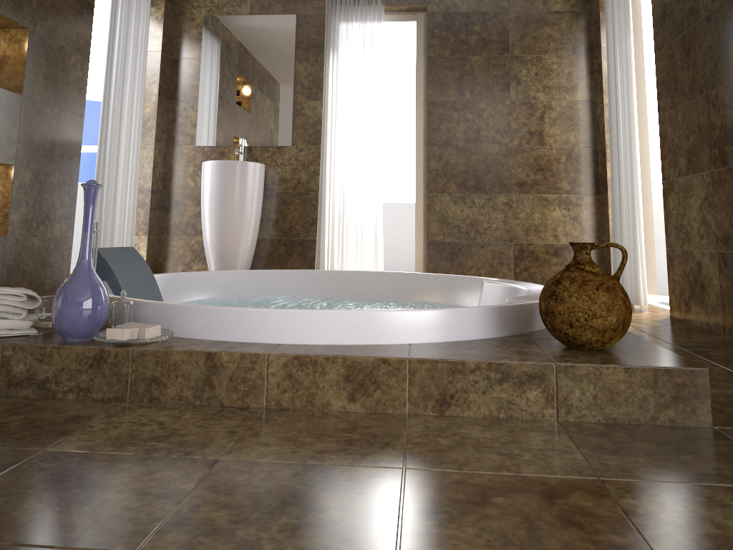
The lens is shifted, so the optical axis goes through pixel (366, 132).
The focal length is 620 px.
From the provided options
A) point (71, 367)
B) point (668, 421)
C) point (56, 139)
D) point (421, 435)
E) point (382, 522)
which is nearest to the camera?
point (382, 522)

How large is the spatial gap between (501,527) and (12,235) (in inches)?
116

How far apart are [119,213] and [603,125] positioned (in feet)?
11.2

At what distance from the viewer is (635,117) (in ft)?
12.3

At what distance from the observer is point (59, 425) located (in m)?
1.29

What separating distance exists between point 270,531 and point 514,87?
4191 mm

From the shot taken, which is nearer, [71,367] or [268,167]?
[71,367]

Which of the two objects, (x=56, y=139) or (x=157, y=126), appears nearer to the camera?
(x=56, y=139)

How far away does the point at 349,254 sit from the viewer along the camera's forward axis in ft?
15.1

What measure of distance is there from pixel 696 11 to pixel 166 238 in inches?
153

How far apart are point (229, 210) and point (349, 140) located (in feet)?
3.44

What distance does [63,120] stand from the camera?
11.5ft

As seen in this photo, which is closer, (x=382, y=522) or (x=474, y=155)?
(x=382, y=522)

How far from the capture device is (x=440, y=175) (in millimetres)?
4690

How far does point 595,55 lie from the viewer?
4675mm

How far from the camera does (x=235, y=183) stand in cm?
438

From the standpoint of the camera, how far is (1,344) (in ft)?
5.01

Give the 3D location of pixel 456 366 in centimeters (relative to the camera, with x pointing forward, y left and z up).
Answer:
(142, -21, -54)

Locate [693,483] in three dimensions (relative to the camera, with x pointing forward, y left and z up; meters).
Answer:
(1.05, -0.55, -0.59)

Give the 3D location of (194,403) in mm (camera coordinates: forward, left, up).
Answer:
(1462, 407, -640)

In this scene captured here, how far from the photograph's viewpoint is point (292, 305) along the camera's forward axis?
2.81 m

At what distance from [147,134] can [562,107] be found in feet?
10.4

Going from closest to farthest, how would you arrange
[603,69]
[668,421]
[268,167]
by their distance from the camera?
[668,421], [603,69], [268,167]
